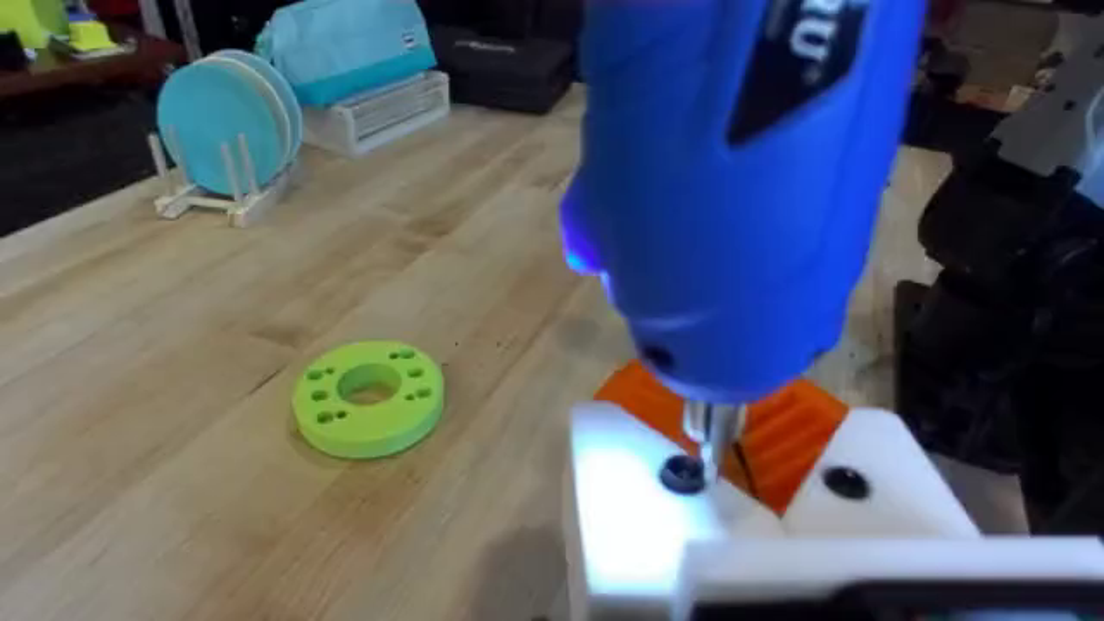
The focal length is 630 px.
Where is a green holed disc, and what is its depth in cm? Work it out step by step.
Location: (370, 388)
Opposite edges: (294, 400), (442, 400)
Size in pixels = 442 - 294 = 148 px
Physical size ~ 8.8 cm
Distance from the camera = focal length * physical size / size in pixels = 630 * 8.8 / 148 = 37.5 cm
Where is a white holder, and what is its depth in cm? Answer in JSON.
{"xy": [185, 197], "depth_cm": 58.8}
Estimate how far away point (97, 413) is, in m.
0.385
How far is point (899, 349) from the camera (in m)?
0.472
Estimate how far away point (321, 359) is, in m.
0.405
